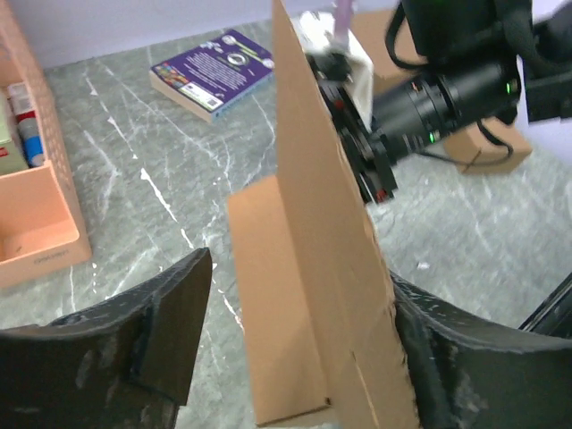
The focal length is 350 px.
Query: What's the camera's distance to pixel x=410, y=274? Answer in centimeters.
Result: Somewhere near 42.5 cm.
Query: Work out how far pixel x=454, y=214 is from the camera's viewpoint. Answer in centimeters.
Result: The camera is 48.9 cm from pixel x=454, y=214.
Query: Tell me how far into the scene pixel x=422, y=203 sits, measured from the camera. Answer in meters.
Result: The depth is 0.494 m.
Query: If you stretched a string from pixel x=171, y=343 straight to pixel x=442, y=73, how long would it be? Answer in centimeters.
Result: I'd say 24.8 cm.
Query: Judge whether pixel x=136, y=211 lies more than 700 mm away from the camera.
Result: No.
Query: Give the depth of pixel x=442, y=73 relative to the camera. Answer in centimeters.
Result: Maybe 24.7 cm.
